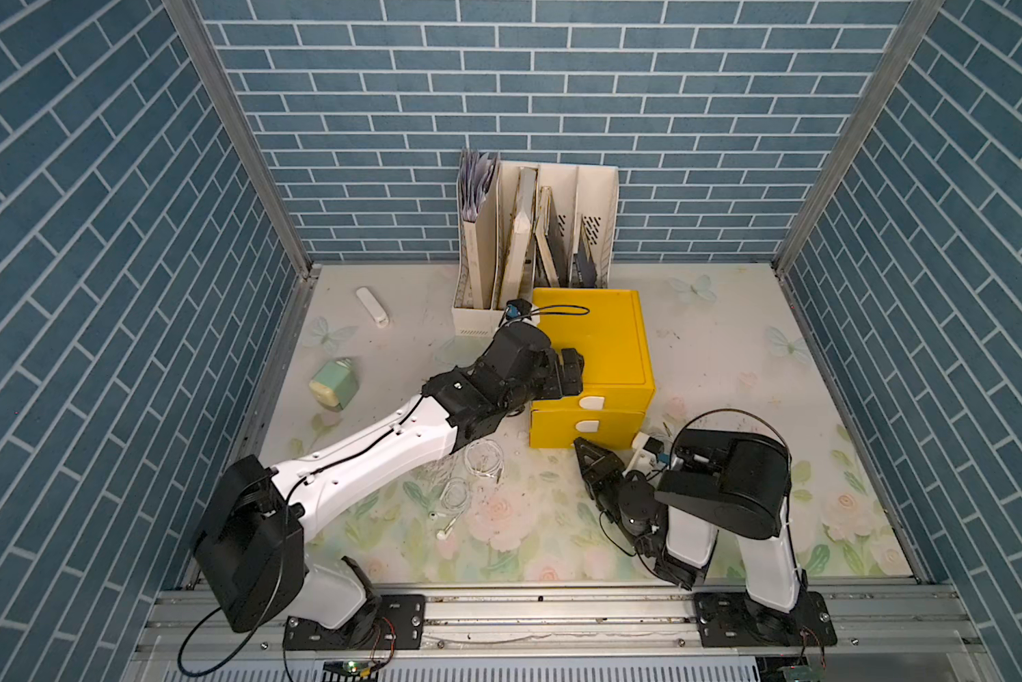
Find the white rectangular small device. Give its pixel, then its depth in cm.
(380, 318), 109.5 cm
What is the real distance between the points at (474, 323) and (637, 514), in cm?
51.9
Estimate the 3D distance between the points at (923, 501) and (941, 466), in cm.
8.0
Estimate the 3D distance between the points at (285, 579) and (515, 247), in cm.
66.2
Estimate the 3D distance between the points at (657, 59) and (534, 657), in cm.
99.2
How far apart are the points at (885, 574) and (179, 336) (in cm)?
120.2
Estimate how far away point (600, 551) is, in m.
0.824
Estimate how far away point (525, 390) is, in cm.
66.3
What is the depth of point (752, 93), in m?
0.947
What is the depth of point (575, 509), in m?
0.864
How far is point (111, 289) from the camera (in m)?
0.685
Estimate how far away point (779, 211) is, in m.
1.157
